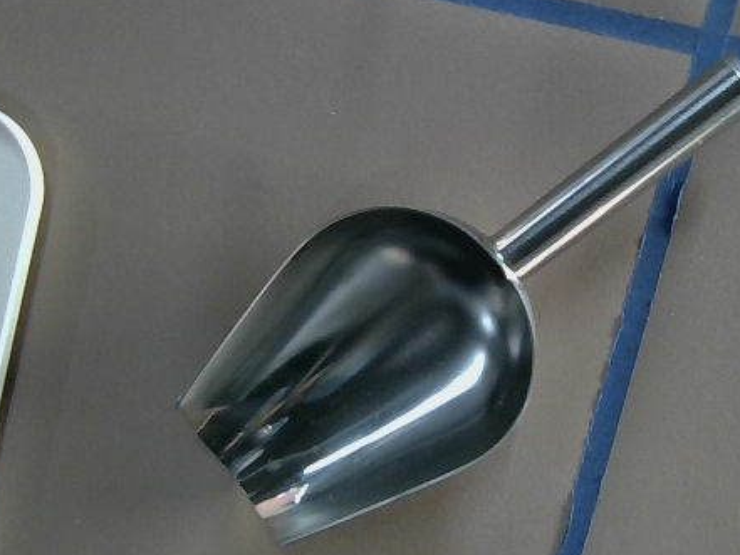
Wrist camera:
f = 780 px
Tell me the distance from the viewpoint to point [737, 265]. 28.2 centimetres.
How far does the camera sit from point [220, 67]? 32.1 centimetres.
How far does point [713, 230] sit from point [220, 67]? 20.4 centimetres.
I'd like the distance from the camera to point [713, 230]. 28.3 centimetres.
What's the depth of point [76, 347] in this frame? 33.8 centimetres.
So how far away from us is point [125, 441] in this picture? 33.6 centimetres.
